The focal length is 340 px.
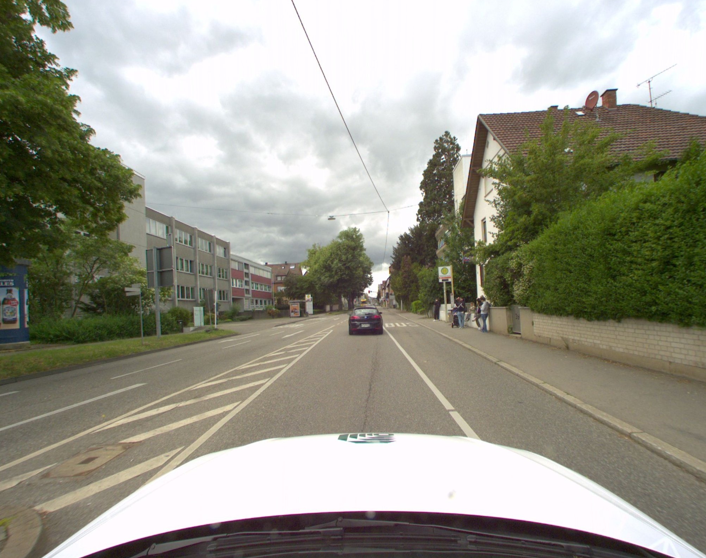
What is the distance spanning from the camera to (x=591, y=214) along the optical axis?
23.4ft

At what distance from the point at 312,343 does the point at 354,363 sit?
4942mm

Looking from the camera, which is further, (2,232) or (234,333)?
(234,333)

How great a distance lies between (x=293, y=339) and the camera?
589 inches

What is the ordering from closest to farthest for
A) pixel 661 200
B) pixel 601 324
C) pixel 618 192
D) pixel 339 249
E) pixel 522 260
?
pixel 661 200, pixel 618 192, pixel 601 324, pixel 522 260, pixel 339 249

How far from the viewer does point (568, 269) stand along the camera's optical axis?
787 cm

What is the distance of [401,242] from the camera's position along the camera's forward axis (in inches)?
2219

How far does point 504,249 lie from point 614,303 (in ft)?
23.4

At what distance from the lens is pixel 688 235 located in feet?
15.8

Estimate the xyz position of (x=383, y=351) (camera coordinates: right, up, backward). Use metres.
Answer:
(0.95, -2.17, -10.22)

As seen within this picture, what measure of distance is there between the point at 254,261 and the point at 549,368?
65065 mm

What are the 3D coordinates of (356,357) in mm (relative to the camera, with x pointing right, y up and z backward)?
(104, -2084, -9030)

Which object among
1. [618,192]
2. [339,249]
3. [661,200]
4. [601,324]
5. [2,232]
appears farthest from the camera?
[339,249]

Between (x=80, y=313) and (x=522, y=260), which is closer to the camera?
(x=522, y=260)

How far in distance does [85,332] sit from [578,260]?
22.7 m

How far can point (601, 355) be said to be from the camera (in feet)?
23.8

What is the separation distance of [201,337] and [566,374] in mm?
18464

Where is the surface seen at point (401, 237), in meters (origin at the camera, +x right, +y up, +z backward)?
(7.90, 6.49, -55.80)

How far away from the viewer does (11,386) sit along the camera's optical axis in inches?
315

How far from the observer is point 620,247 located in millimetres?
6097

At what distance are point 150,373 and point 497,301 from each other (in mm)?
11857

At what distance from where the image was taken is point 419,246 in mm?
57056

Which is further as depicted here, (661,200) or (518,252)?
(518,252)
